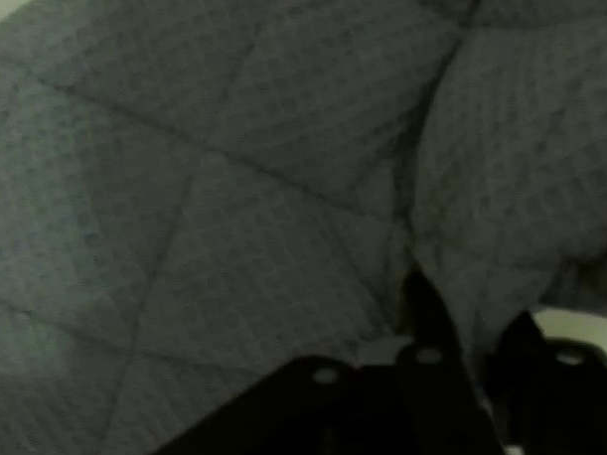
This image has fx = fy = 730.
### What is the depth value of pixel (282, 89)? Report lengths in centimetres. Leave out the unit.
15.8

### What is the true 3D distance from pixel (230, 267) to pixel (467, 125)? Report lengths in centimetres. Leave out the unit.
6.3

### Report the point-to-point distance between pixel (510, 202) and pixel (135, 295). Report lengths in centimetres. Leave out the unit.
9.1

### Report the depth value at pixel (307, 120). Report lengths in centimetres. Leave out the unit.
15.9

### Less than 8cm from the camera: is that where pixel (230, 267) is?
No.

